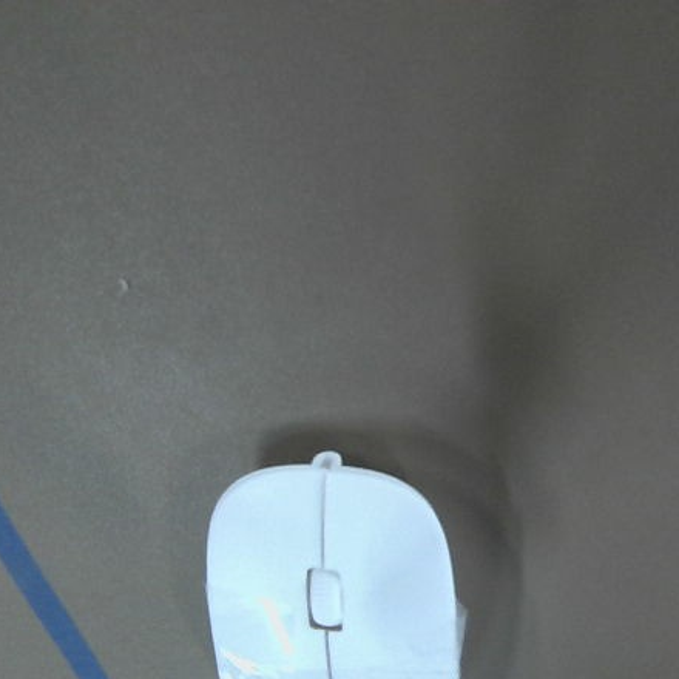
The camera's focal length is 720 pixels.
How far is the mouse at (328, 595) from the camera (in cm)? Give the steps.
True size ~ 5.8 cm
Edges: (207, 595), (456, 595)
Size in the image = 456 - 207 = 249 px
Depth = focal length * true size / size in the image = 720 * 5.8 / 249 = 16.8 cm
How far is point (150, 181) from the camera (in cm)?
13.9
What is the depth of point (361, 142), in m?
0.132
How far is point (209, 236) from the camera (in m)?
0.144
